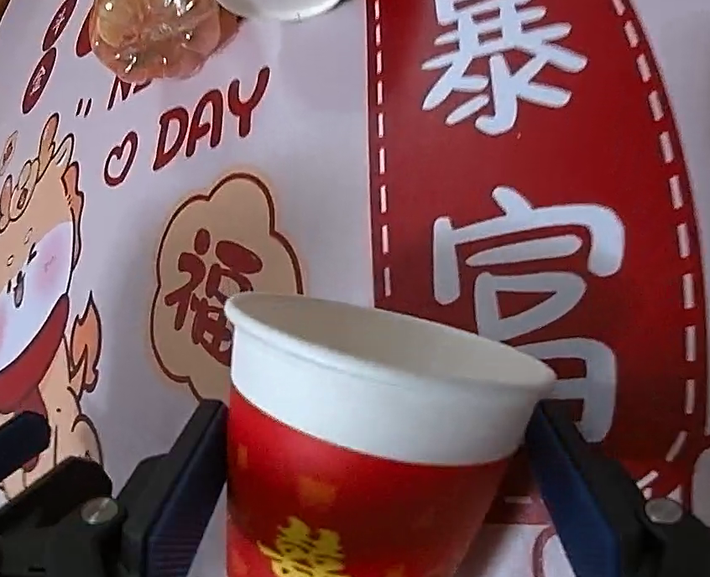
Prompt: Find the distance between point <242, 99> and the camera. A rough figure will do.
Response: I'd say 20 centimeters.

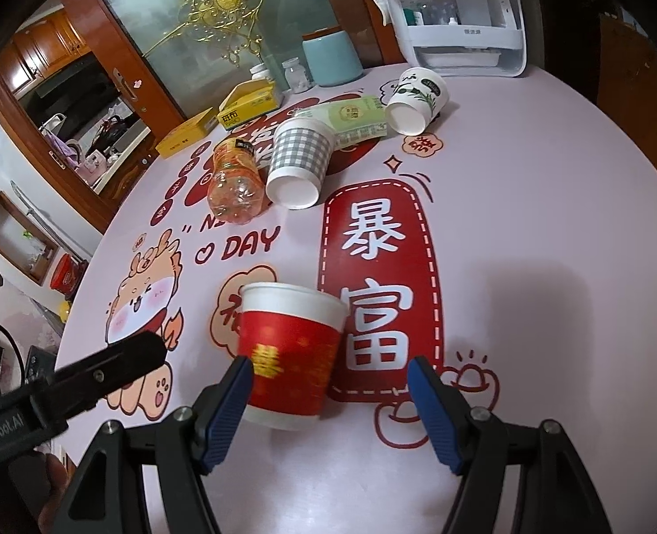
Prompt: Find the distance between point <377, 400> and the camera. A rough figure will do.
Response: I'd say 16 centimeters.

